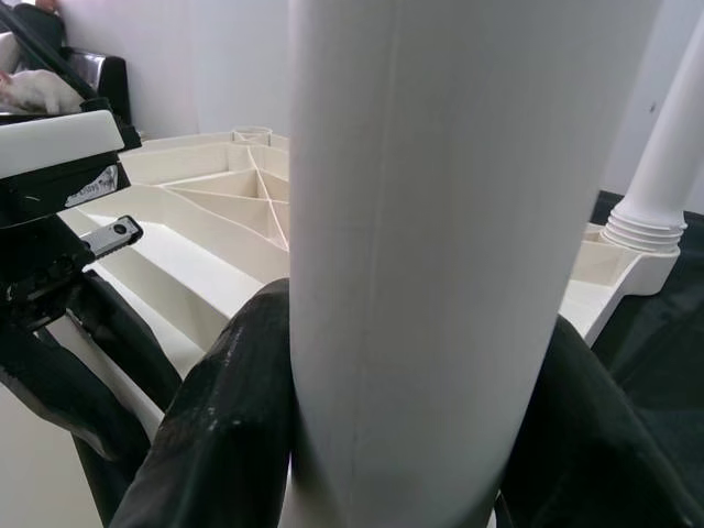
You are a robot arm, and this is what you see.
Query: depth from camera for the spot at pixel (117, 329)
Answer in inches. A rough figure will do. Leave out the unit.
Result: 7
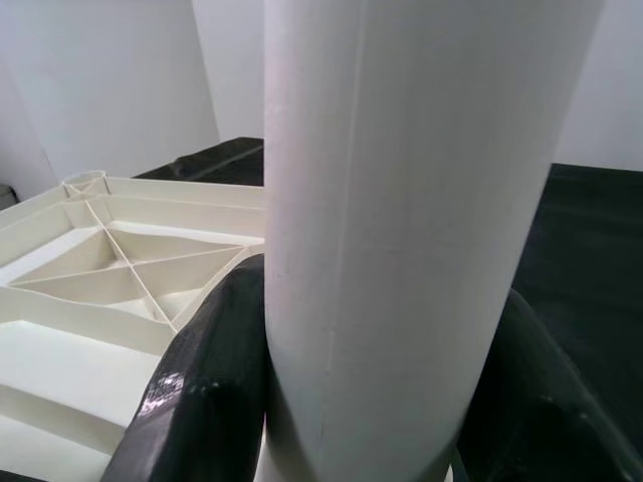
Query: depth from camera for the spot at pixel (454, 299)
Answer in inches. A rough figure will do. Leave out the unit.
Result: 2
